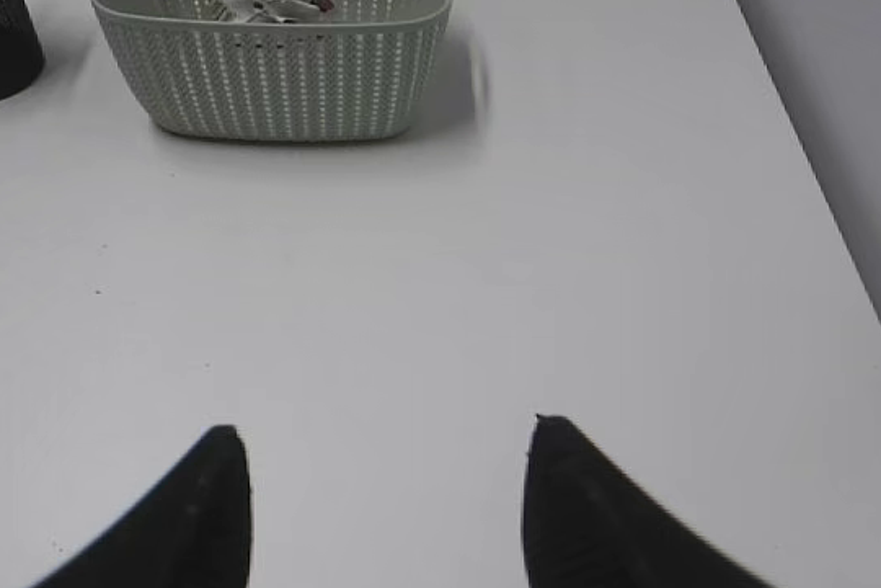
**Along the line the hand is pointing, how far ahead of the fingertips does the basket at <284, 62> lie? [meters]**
Around 0.365m.

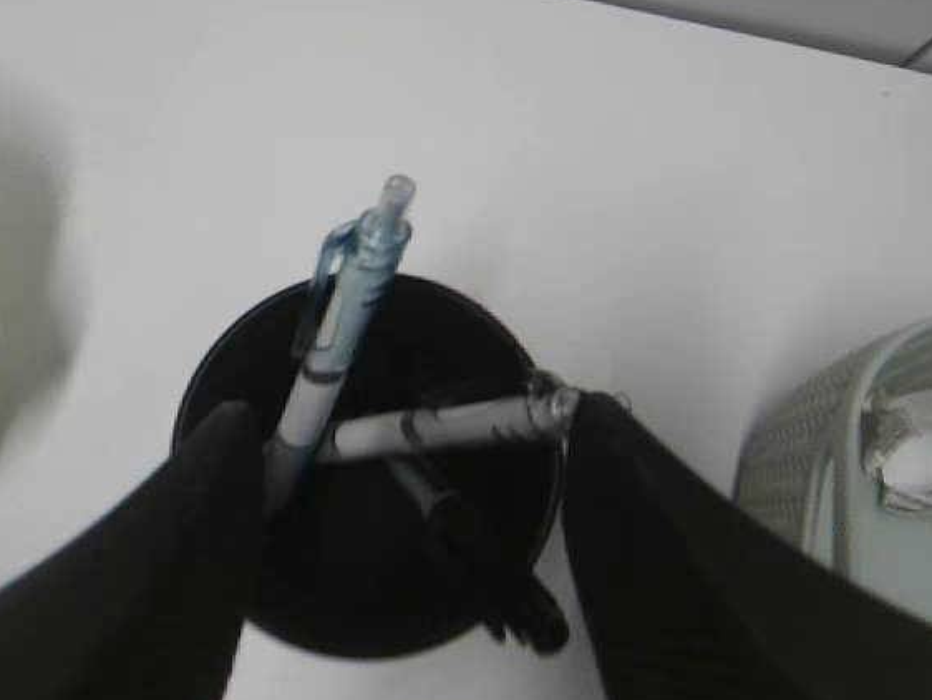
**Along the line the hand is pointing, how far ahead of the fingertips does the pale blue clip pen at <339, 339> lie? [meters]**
Around 0.056m.

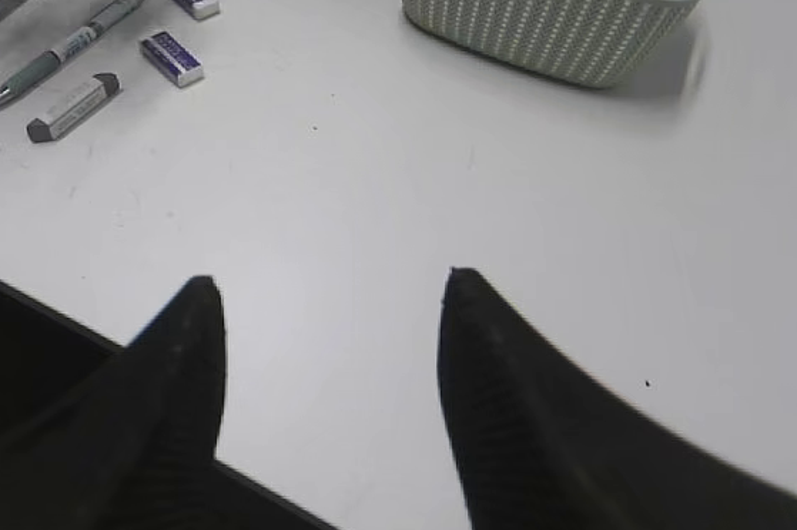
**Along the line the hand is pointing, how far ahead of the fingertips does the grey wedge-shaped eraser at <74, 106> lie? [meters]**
Around 0.313m.

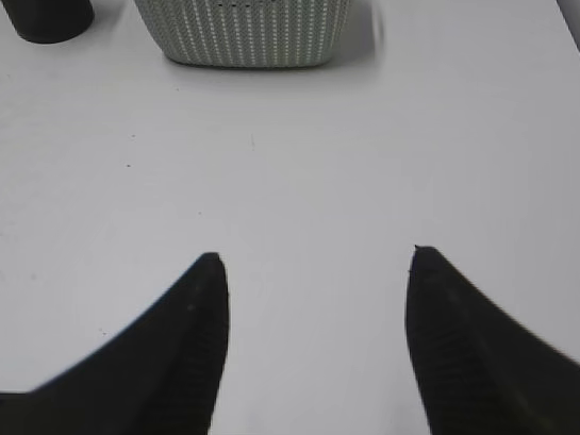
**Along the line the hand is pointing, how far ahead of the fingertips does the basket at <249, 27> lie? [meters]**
Around 0.370m.

